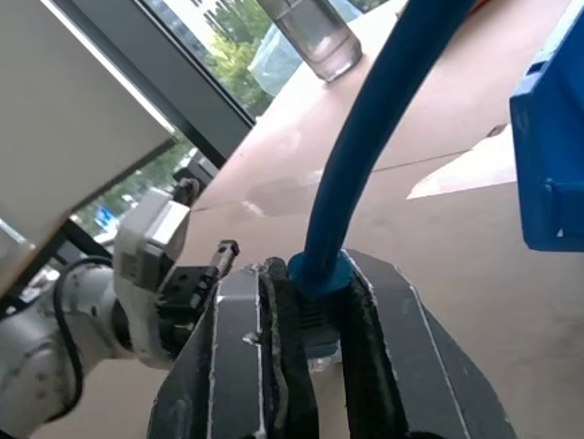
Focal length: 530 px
Out of the spot at pixel (195,338) and the spot at pixel (16,388), closest to the camera is the spot at pixel (195,338).
The range from the camera to the spot at pixel (401,111) is 66 mm.
From the lens, the spot at pixel (403,364) is about 67 mm away.
Looking through the camera, the spot at pixel (393,323) is about 73 mm away.
The distance between the lens and the spot at pixel (240,380) is 63 mm.
Measured from the camera, the spot at pixel (307,251) is 80 mm away.
